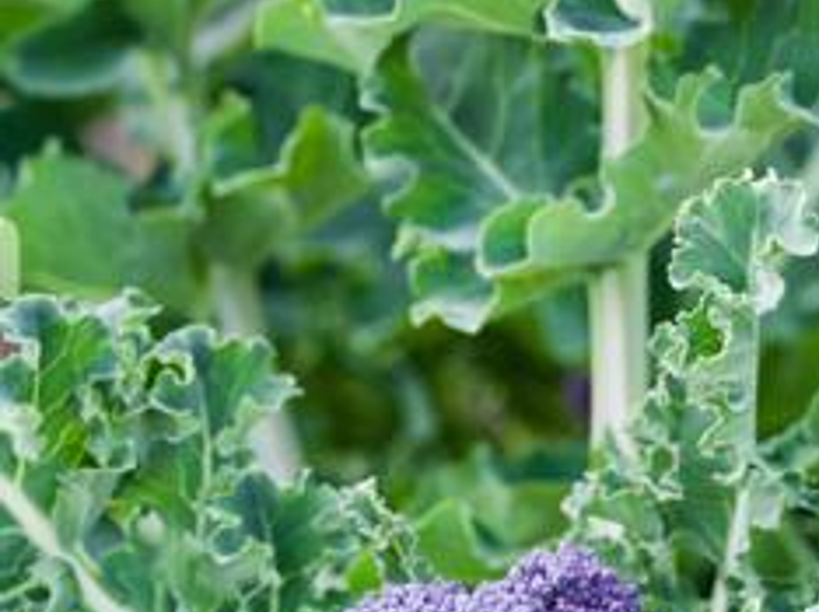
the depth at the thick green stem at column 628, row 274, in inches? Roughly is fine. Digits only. 34
